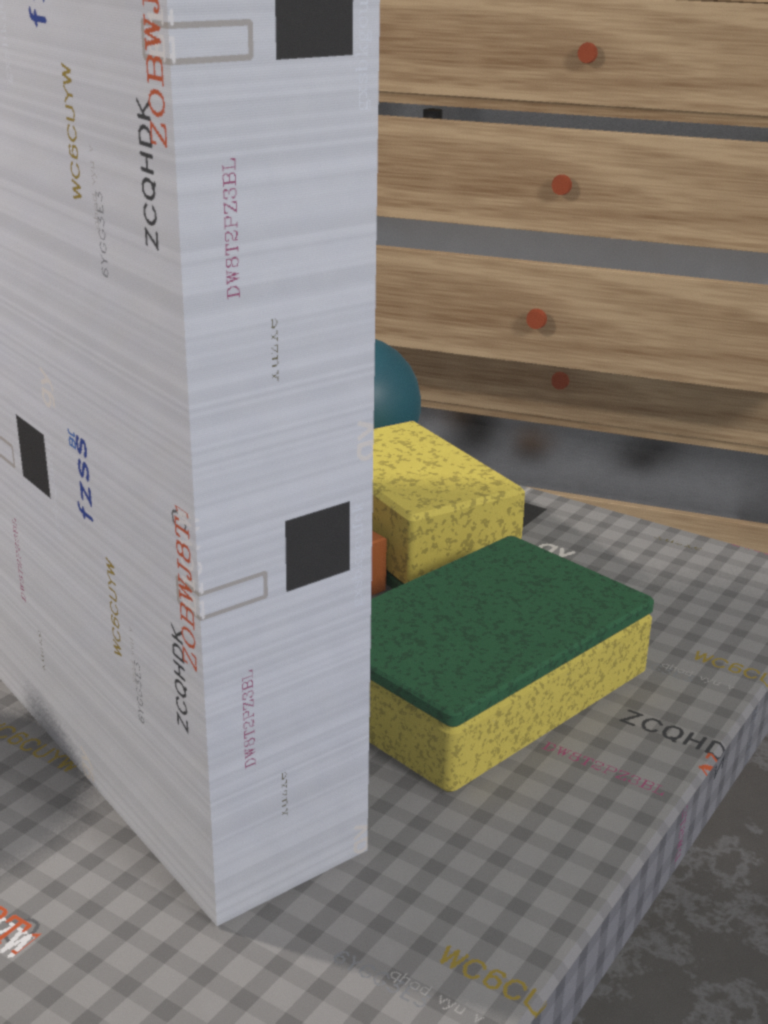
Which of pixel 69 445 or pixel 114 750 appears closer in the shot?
pixel 69 445

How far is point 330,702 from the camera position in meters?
0.341

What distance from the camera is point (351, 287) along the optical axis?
0.295 meters

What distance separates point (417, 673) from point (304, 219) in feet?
0.571

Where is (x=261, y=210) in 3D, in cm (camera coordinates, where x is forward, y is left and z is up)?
(27.2, 2.7, 6.6)

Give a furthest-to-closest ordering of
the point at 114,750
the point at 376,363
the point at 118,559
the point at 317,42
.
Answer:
the point at 376,363 > the point at 114,750 > the point at 118,559 > the point at 317,42

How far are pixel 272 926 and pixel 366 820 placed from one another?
1.64 inches

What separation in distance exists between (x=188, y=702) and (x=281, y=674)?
25mm

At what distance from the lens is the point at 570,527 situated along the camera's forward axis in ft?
1.884

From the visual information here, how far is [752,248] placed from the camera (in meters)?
1.655

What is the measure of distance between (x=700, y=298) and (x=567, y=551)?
3.734ft

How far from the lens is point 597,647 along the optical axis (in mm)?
434

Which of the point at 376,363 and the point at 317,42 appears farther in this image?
the point at 376,363

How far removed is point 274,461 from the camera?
0.299 metres

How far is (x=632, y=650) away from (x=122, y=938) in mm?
206

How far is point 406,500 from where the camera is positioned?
50.5 cm

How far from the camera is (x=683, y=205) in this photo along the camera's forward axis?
1662 mm

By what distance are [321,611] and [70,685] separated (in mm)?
109

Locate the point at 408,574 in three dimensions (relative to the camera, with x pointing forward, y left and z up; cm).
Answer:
(50.4, -1.0, -2.5)

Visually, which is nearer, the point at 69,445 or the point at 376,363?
the point at 69,445

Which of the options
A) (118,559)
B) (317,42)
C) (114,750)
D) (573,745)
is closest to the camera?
(317,42)

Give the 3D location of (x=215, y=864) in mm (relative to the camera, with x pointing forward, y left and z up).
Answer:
(336, 45, -95)

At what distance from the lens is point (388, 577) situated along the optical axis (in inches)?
20.40
